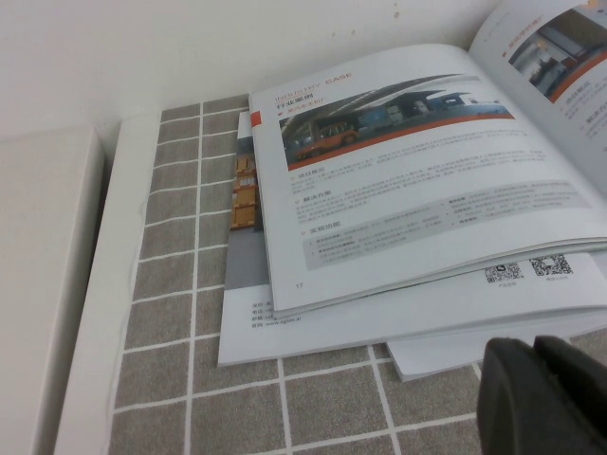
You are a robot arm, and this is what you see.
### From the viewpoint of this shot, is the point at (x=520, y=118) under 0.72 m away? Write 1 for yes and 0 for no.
1

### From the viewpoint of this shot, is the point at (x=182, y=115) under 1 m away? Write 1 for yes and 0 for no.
1

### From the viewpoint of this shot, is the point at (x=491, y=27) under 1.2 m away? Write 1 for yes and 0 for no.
1

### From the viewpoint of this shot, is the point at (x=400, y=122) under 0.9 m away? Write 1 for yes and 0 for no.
1

